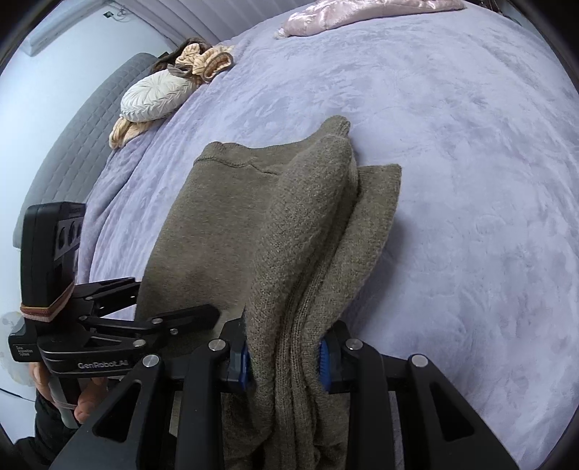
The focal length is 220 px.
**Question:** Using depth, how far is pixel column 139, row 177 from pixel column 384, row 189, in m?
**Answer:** 0.712 m

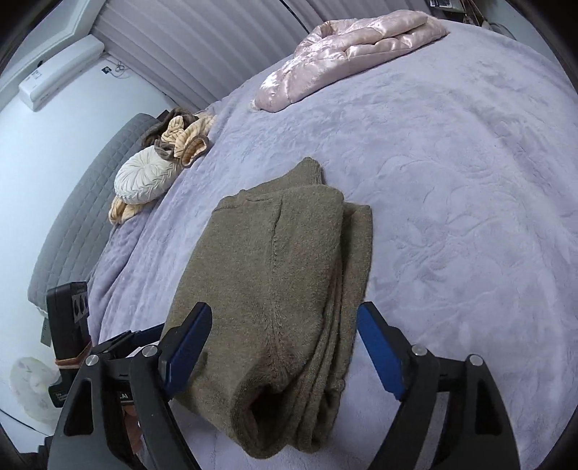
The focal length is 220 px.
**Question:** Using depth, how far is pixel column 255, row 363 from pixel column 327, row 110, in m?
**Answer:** 0.375 m

